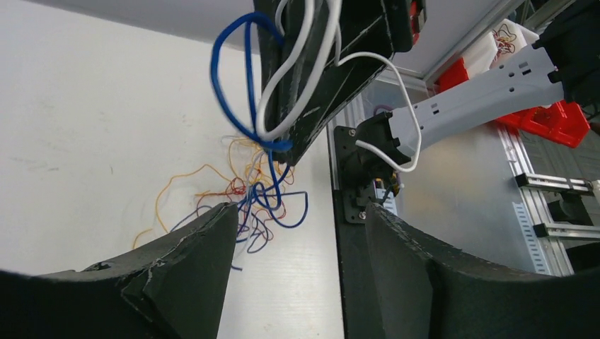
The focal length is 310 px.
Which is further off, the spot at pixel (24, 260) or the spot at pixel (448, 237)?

spot at pixel (448, 237)

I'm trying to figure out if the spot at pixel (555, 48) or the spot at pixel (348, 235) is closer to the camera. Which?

spot at pixel (555, 48)

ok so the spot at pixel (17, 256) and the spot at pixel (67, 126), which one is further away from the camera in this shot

spot at pixel (67, 126)

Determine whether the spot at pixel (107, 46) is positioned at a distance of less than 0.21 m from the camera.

No

